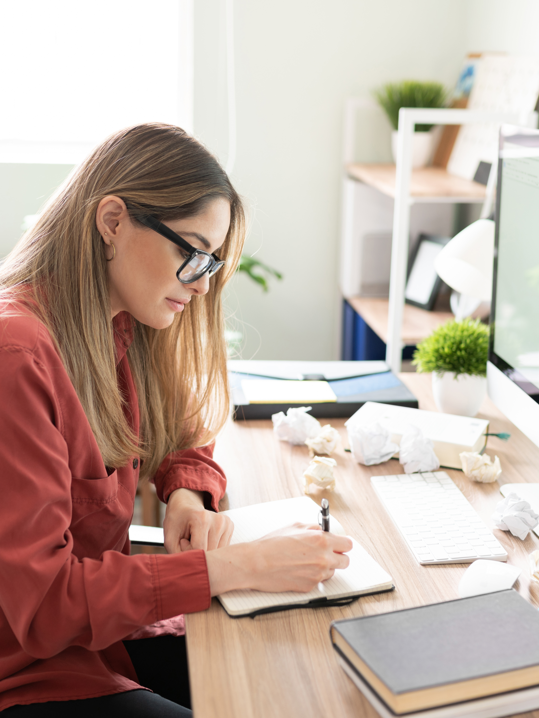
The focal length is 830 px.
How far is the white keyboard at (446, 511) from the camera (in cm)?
109.1
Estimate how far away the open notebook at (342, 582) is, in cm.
93.4
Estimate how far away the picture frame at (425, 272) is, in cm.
232.4
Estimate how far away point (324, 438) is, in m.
1.317
